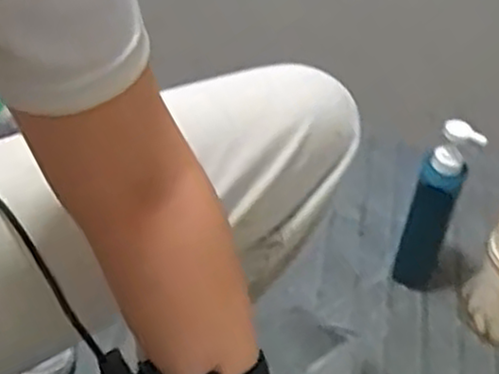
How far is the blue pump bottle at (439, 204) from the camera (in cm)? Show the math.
Edges: (467, 121), (401, 284)
Actual span ≈ 23.3 cm
Span in the image = sqrt((467 - 401)^2 + (284 - 121)^2) = 176 px
Focal length ≈ 730 px
Distance from the camera = focal length * actual span / span in the image = 730 * 23.3 / 176 = 96.6 cm
